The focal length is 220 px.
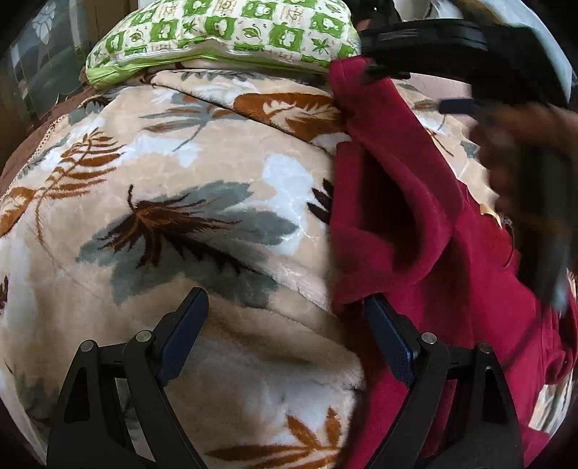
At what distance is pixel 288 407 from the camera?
95 millimetres

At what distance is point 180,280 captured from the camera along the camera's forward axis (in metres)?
0.123

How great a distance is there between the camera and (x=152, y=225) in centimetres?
13.9

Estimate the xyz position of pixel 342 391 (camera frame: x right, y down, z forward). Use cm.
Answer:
(3.2, 8.8, 10.1)

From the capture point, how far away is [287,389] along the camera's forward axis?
0.100 m

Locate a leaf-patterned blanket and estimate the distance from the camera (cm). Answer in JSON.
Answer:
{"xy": [173, 216], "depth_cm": 13.9}

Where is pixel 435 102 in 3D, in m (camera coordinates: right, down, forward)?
(0.281, -0.254, 0.292)

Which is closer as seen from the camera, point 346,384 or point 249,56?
point 346,384

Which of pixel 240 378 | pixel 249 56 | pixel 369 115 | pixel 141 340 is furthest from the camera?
pixel 249 56

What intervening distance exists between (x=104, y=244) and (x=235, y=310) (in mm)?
113

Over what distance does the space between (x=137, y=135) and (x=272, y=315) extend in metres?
0.237

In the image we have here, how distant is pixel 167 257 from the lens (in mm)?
131

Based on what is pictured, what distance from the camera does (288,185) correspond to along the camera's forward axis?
17.4 cm

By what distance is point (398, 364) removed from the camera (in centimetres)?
6.6

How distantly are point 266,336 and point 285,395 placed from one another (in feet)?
0.117

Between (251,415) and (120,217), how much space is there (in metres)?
0.165

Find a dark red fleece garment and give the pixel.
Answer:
(426, 231)

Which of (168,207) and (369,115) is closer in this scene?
(168,207)

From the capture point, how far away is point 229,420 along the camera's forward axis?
86 millimetres
